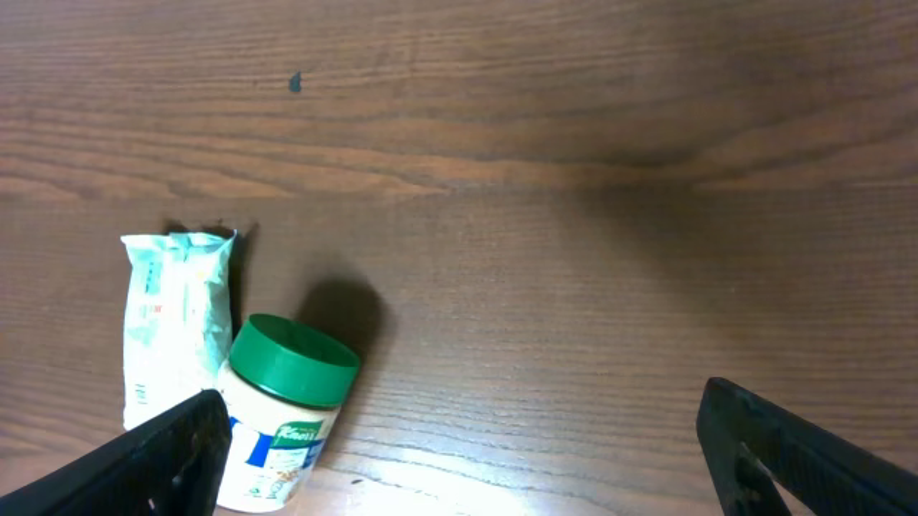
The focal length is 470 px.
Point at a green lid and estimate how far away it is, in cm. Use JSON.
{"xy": [289, 357], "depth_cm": 22.5}
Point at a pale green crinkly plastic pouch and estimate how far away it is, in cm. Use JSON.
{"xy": [177, 313], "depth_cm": 28.4}
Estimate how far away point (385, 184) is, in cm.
29.9
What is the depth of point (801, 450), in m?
0.068
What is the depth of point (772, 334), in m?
0.240
